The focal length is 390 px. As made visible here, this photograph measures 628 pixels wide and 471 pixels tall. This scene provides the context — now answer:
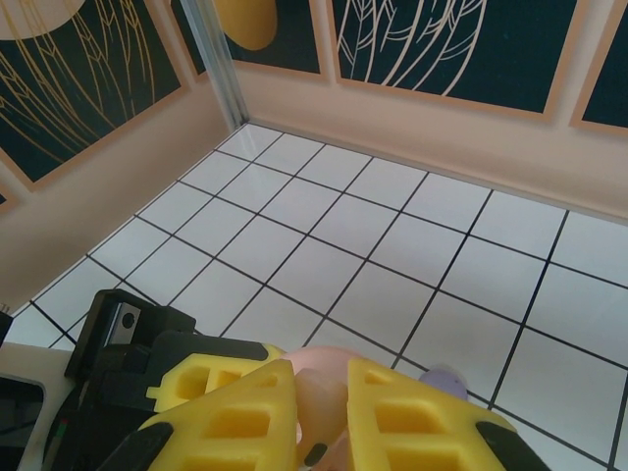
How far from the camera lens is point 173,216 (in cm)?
65.3

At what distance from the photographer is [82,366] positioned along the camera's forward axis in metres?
0.150

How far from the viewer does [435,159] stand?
63.0 cm

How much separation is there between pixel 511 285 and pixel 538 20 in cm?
30.0

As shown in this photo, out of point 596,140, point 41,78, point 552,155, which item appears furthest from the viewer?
point 41,78

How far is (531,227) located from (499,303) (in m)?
0.133

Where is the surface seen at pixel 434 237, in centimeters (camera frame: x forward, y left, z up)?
(52.8, -16.4, 0.2)

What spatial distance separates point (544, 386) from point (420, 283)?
168 millimetres

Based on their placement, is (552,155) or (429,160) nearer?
(552,155)

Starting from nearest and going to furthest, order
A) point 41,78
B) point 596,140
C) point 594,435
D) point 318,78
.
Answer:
point 594,435
point 596,140
point 41,78
point 318,78

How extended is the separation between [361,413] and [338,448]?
3.5 centimetres

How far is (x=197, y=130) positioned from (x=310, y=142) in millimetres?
249

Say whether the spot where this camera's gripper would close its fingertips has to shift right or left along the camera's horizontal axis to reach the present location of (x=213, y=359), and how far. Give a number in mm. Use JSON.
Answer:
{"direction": "left", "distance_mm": 37}

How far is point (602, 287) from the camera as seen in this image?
1.439 ft

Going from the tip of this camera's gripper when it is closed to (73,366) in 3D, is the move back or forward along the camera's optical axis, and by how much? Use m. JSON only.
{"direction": "forward", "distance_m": 0.056}

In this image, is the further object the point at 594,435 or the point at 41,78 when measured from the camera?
the point at 41,78

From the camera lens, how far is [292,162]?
27.41 inches

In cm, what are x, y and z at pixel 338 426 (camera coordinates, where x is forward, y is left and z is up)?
(9.1, -0.6, -4.4)

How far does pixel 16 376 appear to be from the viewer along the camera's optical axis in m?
0.136

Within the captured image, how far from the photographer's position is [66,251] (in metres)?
0.652

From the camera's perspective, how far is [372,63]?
0.585 m

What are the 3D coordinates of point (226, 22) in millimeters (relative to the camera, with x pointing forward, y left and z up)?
(704, 160, 398)

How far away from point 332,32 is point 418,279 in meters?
0.395

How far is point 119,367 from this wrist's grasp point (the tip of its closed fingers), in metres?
0.089

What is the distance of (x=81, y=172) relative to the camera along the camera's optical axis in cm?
64.0

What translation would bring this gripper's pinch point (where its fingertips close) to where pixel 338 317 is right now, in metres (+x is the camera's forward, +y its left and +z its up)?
(0.380, -0.028, -0.060)

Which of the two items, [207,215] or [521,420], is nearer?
[521,420]
